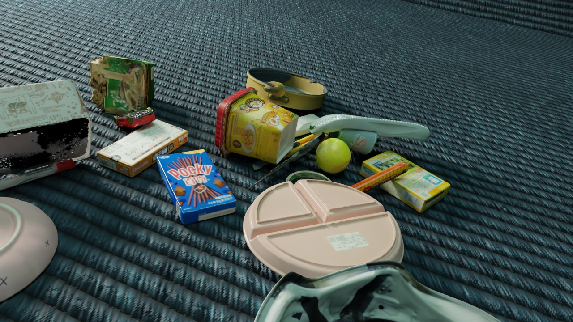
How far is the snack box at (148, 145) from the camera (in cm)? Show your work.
Opposite edges: (108, 168), (180, 128)
Actual span ≈ 14.8 cm
Span in pixels = sqrt((180 - 108)^2 + (168 - 128)^2) = 82 px
Focal length ≈ 410 px
Depth = focal length * actual span / span in pixels = 410 * 14.8 / 82 = 74.0 cm
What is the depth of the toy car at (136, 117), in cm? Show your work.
Opposite edges: (116, 124), (154, 113)
Actual span ≈ 7.7 cm
Span in pixels = sqrt((154 - 116)^2 + (124 - 113)^2) = 40 px
Depth = focal length * actual span / span in pixels = 410 * 7.7 / 40 = 78.9 cm
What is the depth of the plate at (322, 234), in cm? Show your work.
Opposite edges: (245, 241), (392, 215)
Actual span ≈ 21.1 cm
Span in pixels = sqrt((392 - 245)^2 + (241 - 215)^2) = 149 px
Depth = focal length * actual span / span in pixels = 410 * 21.1 / 149 = 58.1 cm
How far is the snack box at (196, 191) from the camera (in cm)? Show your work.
Opposite edges: (183, 152), (212, 218)
Actual span ≈ 11.8 cm
Span in pixels = sqrt((212 - 183)^2 + (218 - 152)^2) = 72 px
Depth = focal length * actual span / span in pixels = 410 * 11.8 / 72 = 67.2 cm
